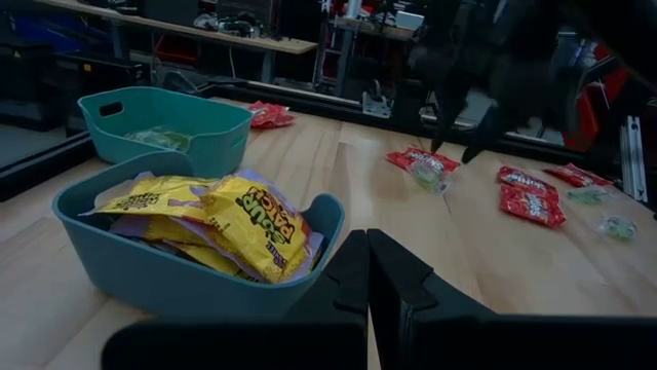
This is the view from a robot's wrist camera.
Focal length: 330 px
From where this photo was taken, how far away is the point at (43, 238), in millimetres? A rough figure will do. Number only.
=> 232
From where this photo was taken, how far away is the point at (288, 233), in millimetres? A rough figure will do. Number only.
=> 199
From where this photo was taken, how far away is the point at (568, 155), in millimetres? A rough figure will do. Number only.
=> 618
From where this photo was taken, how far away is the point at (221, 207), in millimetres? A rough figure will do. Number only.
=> 169
